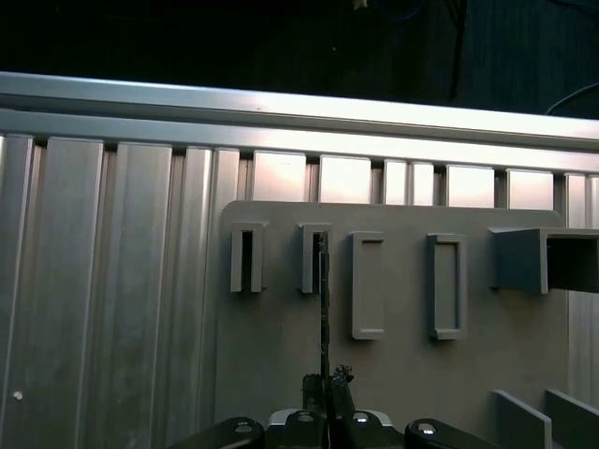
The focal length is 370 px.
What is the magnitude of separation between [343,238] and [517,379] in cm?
13.2

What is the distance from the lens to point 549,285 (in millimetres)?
217

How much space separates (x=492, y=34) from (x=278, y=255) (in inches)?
48.72

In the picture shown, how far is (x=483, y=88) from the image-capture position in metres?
1.09

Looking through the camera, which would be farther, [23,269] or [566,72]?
[566,72]

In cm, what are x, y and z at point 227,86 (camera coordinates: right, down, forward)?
(-19.4, -39.6, 102.2)

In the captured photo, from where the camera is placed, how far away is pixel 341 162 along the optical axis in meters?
0.22

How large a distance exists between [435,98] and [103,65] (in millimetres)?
934

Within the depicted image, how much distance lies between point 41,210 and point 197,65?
93.4 cm

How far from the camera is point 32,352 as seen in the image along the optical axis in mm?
202

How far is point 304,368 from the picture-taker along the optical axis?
0.21m

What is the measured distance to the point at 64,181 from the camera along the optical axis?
0.682 feet

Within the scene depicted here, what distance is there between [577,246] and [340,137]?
0.469 ft

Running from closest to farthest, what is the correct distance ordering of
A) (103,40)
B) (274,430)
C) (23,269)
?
(274,430) < (23,269) < (103,40)

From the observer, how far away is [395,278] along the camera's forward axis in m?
0.21

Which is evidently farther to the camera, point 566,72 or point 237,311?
point 566,72

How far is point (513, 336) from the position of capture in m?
0.22

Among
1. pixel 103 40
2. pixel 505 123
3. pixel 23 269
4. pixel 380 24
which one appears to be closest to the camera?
pixel 23 269

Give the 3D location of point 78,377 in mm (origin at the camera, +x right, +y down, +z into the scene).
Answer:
(-122, 82, 203)

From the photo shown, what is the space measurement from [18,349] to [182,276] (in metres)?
0.10

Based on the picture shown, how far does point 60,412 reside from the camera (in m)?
0.20

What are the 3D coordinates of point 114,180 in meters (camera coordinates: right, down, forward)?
(-0.105, -0.028, 0.211)

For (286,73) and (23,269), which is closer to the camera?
(23,269)
